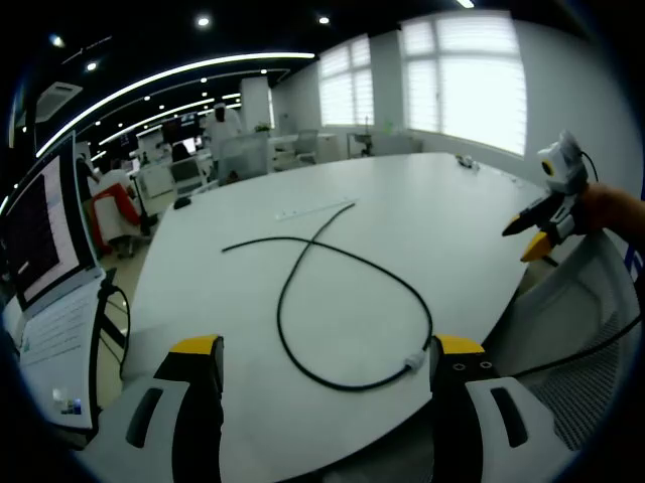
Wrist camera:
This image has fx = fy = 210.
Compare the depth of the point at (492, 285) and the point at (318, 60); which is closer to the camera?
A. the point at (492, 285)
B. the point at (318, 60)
A
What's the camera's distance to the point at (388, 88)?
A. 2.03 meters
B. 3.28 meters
A
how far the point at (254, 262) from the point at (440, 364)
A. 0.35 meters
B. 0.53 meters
A
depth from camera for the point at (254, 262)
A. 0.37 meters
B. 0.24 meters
A
